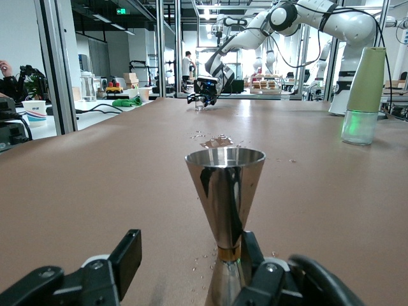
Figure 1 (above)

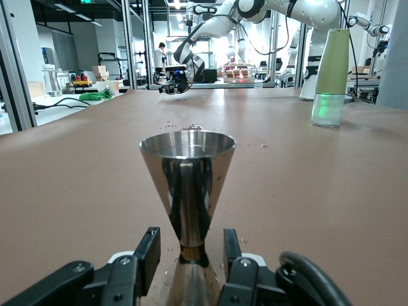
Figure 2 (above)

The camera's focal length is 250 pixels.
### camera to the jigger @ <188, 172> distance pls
0.104m.

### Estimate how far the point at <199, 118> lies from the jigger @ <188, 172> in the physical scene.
0.668m.

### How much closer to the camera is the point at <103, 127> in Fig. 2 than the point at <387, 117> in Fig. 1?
0.355m.

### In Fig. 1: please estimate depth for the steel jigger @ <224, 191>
0.129m.

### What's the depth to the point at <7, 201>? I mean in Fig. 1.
0.329m.

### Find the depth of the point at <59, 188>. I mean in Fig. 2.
0.331m.

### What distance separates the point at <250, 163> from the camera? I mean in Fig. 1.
0.129m.

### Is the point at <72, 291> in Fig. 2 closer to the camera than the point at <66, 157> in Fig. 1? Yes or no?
Yes.

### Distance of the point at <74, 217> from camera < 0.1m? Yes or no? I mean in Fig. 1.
No.

